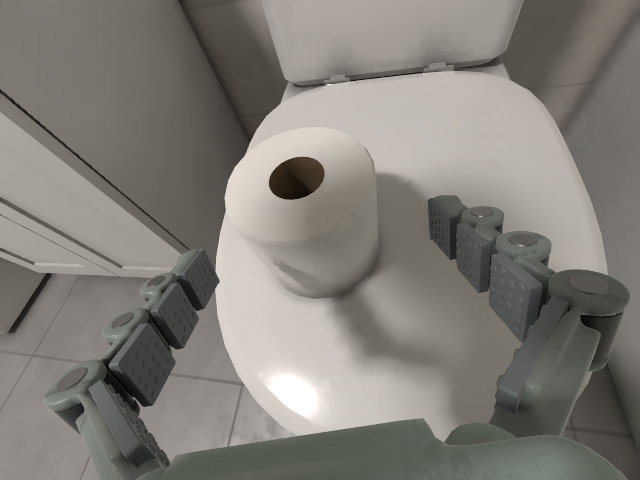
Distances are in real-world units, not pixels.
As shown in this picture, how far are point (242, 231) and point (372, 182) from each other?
8.9 cm

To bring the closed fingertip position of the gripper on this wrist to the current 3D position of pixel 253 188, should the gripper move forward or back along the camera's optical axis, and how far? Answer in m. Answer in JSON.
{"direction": "forward", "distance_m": 0.048}

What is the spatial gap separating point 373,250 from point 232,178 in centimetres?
12.4

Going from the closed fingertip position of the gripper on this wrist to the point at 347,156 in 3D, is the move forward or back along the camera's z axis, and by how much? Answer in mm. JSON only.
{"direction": "forward", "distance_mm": 47}

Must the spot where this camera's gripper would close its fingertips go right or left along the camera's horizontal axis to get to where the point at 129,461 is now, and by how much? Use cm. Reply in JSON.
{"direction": "left", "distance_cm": 4.0}

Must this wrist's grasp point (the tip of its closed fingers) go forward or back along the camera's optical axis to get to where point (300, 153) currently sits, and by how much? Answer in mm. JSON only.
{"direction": "forward", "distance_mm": 58}

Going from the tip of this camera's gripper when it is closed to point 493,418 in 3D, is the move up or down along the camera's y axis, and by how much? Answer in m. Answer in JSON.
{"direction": "down", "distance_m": 0.035}

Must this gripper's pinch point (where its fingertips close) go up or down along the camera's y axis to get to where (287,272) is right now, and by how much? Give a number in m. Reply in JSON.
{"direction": "down", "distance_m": 0.023}

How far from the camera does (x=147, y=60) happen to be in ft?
1.63

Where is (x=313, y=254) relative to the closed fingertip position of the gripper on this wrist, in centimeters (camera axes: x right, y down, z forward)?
(-0.2, 0.8, 3.1)

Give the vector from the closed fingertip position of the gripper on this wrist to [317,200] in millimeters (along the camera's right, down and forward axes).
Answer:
(0, -26, 32)

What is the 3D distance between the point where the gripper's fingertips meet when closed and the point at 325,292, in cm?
9.6

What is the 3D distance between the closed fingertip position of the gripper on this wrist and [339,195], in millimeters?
45

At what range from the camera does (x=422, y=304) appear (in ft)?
0.76

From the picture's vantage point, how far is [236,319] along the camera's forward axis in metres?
0.26

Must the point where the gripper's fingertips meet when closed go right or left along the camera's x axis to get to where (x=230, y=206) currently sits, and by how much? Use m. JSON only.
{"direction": "left", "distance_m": 0.059}

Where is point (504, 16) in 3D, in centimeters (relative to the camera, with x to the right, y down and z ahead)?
(25.0, -30.3, 38.4)

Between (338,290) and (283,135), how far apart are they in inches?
5.23

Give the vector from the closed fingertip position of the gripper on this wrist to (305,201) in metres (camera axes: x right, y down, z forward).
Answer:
(-0.008, -0.026, 0.033)

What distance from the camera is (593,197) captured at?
599 millimetres
